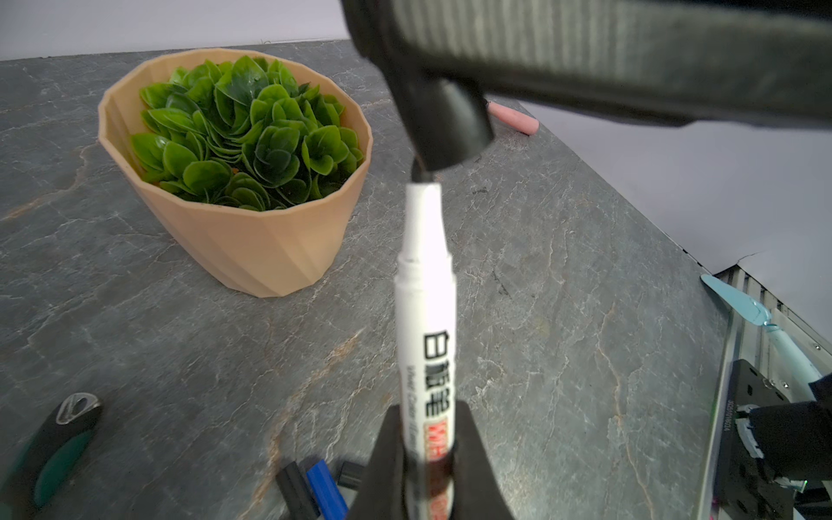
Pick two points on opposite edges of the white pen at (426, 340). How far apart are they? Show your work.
Real span ≈ 1.2 cm
Opposite edges: (397, 340), (455, 340)
Apparent span = 455 - 397 = 58 px
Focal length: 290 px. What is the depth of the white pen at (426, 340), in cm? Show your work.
Distance from the camera = focal length * real span / apparent span = 290 * 1.2 / 58 = 6.0 cm
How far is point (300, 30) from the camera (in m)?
0.461
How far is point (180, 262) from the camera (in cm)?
23.4
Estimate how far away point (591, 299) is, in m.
0.358
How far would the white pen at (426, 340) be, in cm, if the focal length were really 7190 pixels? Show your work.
Distance from the camera = focal length * real span / apparent span = 7190 * 1.2 / 58 = 148.8 cm
